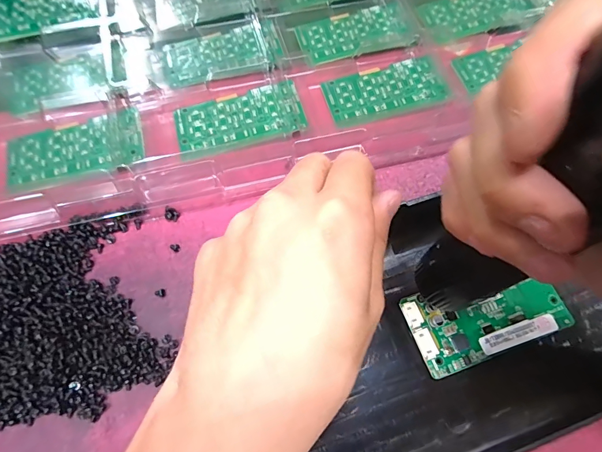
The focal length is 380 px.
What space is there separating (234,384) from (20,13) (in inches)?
13.74

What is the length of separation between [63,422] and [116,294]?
7.2 centimetres

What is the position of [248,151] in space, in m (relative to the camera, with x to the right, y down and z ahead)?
(-0.037, -0.053, 0.274)

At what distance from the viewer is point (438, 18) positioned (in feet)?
1.113

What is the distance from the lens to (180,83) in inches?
11.80

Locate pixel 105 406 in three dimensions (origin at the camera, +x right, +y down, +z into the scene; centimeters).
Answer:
(-10.8, 9.9, 21.0)

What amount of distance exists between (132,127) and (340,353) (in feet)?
0.742

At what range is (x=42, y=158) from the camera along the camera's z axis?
266 mm

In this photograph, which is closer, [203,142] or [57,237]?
[57,237]

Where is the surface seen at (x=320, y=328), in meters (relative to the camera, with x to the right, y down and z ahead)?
(0.006, 0.033, 0.123)

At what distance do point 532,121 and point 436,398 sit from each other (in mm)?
179

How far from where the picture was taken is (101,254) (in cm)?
24.7

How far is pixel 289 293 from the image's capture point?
0.126 meters

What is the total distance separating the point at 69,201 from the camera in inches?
9.71

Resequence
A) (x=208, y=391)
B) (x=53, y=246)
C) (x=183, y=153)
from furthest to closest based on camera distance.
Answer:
1. (x=183, y=153)
2. (x=53, y=246)
3. (x=208, y=391)

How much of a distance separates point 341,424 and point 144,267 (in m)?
0.152

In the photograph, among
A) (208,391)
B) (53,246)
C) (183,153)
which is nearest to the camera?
(208,391)

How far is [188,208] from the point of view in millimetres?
260

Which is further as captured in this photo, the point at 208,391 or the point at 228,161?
the point at 228,161

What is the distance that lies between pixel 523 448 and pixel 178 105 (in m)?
0.315

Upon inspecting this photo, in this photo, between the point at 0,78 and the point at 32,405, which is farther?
the point at 0,78

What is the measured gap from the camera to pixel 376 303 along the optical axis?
0.149m

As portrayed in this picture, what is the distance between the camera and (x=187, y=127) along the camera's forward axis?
0.931 ft
